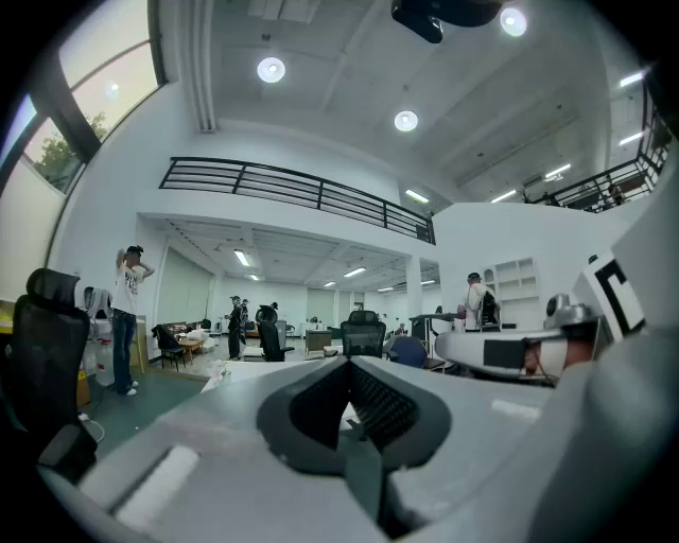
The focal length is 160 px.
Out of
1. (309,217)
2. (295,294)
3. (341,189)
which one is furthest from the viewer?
(295,294)

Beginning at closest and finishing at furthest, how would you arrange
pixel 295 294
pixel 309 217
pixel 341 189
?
1. pixel 309 217
2. pixel 341 189
3. pixel 295 294

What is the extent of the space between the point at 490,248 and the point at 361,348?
318.8 centimetres

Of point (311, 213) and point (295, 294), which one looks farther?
point (295, 294)

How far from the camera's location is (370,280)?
5.557m

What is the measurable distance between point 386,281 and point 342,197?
3540mm

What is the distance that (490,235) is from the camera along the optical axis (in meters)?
2.529

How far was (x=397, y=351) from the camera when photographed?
66.98 inches

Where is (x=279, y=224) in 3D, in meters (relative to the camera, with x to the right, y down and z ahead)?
(-0.960, -0.764, 2.268)

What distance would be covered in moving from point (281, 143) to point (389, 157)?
265.2cm

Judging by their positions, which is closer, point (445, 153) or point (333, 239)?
point (333, 239)

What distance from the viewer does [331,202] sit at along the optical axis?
2.924 meters

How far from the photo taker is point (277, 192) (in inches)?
98.49

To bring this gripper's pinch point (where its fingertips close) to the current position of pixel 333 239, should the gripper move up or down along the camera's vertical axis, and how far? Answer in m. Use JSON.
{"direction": "up", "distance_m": 0.656}

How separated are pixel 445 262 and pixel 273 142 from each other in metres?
4.756

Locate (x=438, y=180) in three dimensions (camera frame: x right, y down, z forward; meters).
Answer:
(3.045, -3.002, 4.235)

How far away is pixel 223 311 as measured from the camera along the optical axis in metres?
4.708

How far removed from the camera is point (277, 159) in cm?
268.1

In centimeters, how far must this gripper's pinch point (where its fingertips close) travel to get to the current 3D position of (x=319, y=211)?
270.5

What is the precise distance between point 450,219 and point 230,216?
176.83 inches

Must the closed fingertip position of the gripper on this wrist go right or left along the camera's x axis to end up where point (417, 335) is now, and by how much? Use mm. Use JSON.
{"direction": "right", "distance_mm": 1221}

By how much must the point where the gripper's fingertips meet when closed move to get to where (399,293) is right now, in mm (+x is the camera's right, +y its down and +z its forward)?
(2148, 660, 5808)

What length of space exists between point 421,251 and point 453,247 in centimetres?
80.8

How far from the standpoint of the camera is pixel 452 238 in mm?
3294

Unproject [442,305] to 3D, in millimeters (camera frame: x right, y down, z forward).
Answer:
(2324, 731, 3349)

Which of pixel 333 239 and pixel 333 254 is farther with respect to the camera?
pixel 333 254

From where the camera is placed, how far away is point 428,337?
2.244 metres
